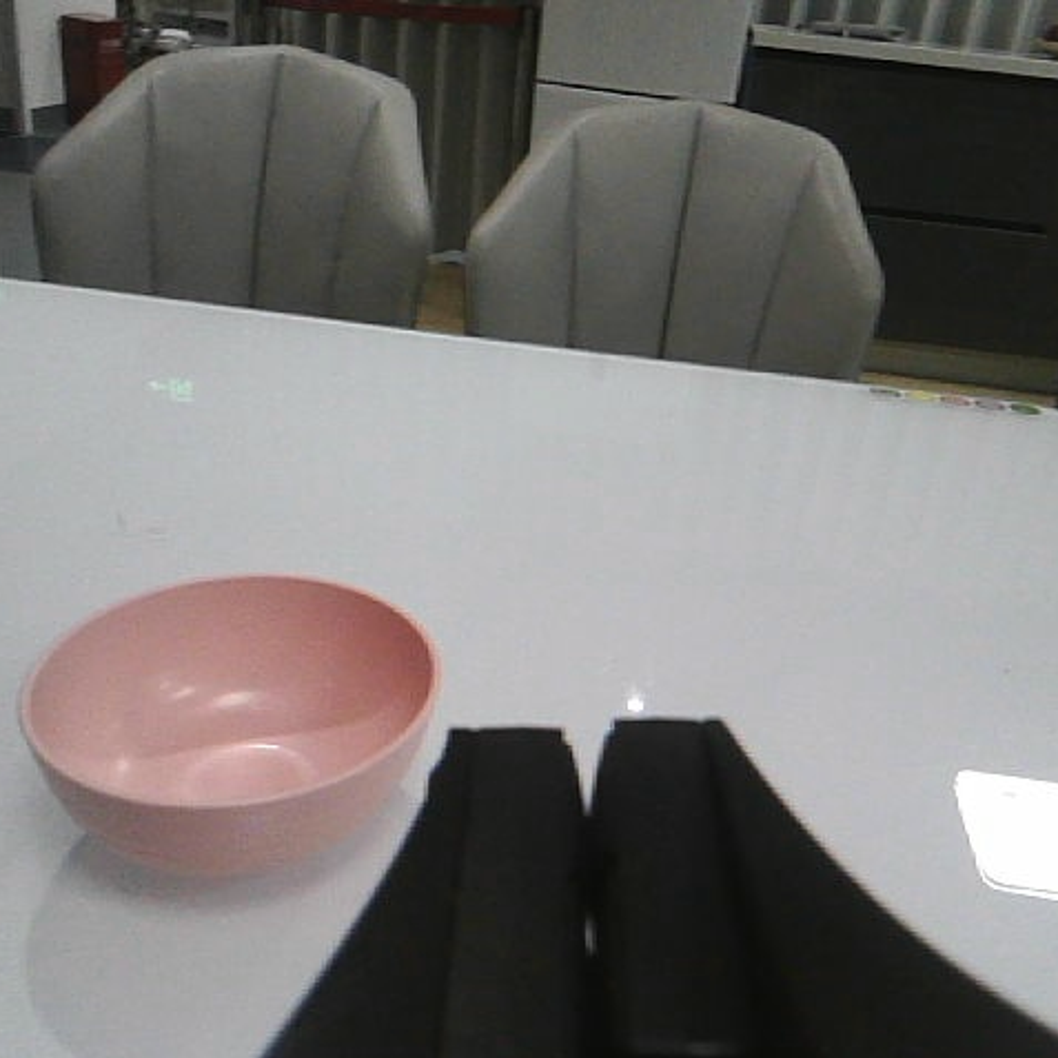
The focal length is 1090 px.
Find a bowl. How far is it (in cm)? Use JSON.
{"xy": [220, 726], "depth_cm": 41.7}
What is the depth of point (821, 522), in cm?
66.9
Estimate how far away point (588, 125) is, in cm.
128.6
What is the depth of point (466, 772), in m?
0.10
